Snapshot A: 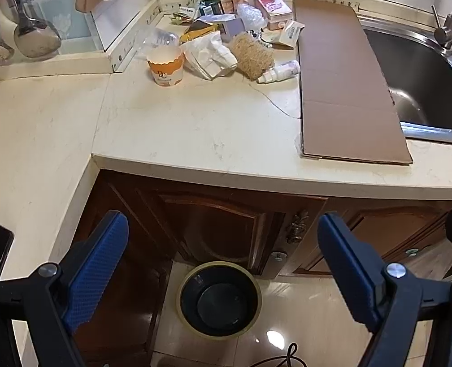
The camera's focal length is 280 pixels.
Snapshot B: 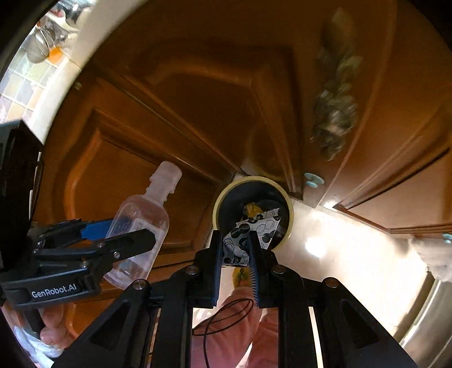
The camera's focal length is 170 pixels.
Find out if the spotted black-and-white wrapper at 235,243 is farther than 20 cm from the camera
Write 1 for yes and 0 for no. 0
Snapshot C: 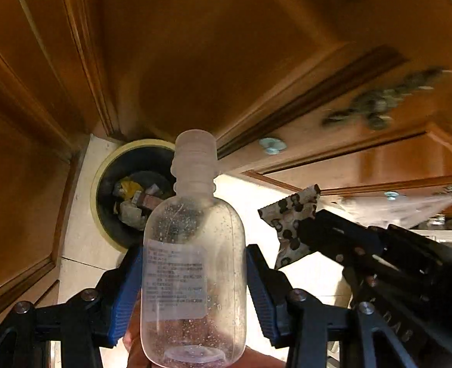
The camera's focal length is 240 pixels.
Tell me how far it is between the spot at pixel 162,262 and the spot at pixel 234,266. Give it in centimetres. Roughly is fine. 3 cm
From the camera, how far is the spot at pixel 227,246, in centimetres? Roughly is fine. 10 cm
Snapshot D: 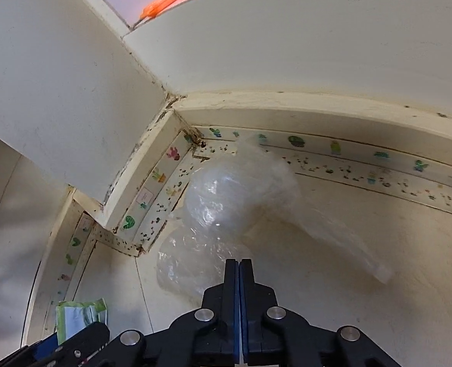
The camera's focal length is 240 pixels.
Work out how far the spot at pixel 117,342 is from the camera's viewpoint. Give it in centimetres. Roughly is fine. 5 cm
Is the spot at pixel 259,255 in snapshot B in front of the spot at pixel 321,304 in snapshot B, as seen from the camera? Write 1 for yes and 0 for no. 0
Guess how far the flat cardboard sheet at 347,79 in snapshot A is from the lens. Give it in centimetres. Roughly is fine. 40 cm
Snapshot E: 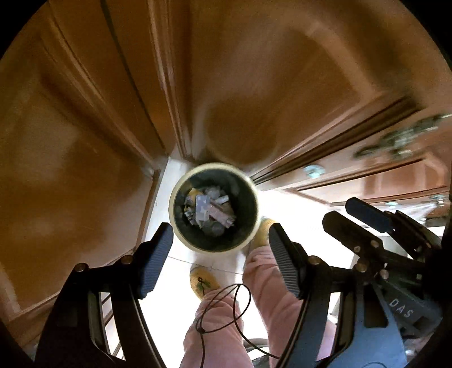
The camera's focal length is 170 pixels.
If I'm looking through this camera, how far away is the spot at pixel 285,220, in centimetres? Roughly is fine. 63 cm
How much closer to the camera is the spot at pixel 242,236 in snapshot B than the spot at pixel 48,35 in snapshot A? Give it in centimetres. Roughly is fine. 28 cm
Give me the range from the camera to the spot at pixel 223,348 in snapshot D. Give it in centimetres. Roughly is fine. 6 cm
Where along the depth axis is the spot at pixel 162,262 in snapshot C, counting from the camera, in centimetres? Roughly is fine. 9 cm
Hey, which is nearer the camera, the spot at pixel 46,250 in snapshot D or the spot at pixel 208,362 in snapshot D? The spot at pixel 208,362 in snapshot D
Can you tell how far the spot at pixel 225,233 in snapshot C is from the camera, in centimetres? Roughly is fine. 10 cm
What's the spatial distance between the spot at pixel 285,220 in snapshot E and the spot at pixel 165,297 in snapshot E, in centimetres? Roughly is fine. 56 cm
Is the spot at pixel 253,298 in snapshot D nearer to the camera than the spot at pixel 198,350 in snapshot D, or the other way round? The spot at pixel 198,350 in snapshot D
